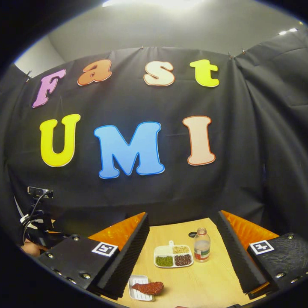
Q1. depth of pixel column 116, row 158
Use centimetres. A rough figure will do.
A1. 68 centimetres

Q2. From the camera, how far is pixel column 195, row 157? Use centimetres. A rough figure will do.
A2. 70 centimetres

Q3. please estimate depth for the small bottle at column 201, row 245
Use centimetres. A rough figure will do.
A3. 34 centimetres

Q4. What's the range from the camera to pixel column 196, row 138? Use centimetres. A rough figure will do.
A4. 70 centimetres

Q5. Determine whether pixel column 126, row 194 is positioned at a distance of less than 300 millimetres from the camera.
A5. no

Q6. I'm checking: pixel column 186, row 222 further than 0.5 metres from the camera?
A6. yes

